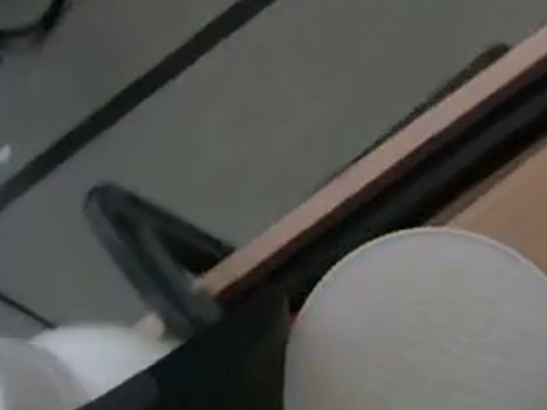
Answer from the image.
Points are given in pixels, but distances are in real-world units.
Let me check the distance from point (78, 281) to point (334, 222). Roughly is fine. Reply in plain English.
The segment joining point (78, 281) and point (334, 222) has a length of 1.3 meters.
Depth reading at the white cap at (435, 374)? Roughly is fine. Reply in plain English.
The distance between the lens and the white cap at (435, 374) is 0.1 meters.
Compute the depth of point (334, 222) in camera coordinates. Roughly is fine. Reply in plain English.
The camera sees point (334, 222) at a depth of 0.3 meters.
